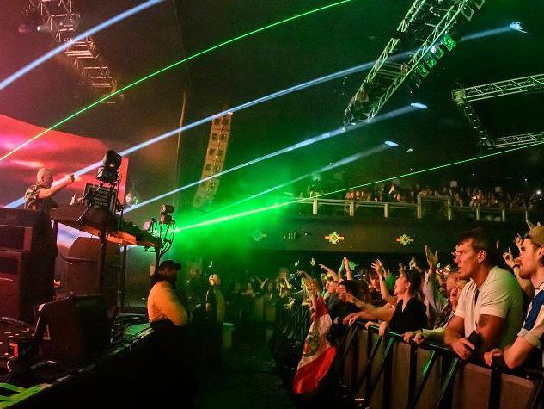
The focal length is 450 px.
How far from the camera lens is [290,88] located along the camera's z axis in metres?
14.7

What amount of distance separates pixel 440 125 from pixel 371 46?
7.37 m

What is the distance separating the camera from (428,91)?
1487 cm

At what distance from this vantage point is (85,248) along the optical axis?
243 inches

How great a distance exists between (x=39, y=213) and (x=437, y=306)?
4897 mm

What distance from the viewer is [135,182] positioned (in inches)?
422

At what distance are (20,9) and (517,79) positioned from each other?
12109 millimetres

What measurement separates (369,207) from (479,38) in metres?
7.38

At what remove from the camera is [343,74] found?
1384 centimetres

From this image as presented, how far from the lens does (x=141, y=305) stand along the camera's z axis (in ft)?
32.9

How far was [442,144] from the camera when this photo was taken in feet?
63.3

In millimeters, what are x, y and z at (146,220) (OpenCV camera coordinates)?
(-2905, 380, 10658)

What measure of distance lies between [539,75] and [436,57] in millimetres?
4140

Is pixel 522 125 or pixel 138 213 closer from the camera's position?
pixel 138 213

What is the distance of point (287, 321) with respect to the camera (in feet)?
34.5

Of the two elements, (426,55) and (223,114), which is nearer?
(426,55)

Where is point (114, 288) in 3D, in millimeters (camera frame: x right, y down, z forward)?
(-2257, 1200, 6626)

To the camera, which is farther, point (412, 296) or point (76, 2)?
point (76, 2)

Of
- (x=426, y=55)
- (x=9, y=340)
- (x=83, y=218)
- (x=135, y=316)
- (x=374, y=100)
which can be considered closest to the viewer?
(x=9, y=340)

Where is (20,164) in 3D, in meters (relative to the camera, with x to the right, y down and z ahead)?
(-5.37, -0.86, 9.95)

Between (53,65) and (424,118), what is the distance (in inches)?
528

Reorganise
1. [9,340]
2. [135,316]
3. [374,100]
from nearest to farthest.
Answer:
[9,340] < [135,316] < [374,100]

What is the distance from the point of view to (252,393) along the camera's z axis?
267 inches
